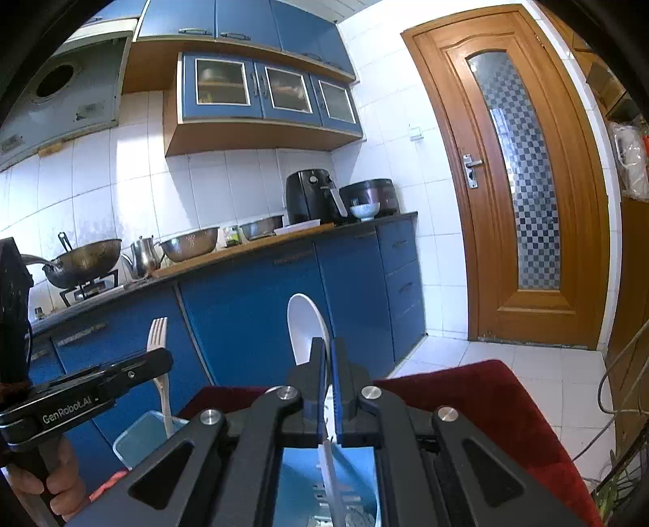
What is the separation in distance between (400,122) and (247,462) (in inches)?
62.21

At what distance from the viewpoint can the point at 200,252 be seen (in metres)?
0.708

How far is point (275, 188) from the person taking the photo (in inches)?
51.80

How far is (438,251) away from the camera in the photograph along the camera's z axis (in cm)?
132.5

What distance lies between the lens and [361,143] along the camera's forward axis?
142.5 centimetres

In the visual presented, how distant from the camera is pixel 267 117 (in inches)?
35.48

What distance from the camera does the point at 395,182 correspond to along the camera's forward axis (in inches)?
53.85

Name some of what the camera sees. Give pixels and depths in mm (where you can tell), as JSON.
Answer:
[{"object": "dark red cloth", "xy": [486, 397], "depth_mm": 259}, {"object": "white spoon", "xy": [306, 332]}]

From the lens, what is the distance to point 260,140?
1101mm

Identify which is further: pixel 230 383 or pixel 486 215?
pixel 486 215

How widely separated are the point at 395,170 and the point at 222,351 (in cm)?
131.8

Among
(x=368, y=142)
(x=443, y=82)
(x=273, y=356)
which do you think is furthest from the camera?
(x=368, y=142)

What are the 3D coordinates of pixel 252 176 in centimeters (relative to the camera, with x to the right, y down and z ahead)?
(-39.0, -56.6, 121.3)

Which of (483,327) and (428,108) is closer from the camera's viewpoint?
(428,108)

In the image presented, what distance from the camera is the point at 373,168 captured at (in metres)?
1.435

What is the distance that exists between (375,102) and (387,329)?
53.63 inches

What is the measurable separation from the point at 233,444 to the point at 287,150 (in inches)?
61.63

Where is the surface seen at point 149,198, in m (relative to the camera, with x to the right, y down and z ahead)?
(-0.777, -0.370, 0.850)
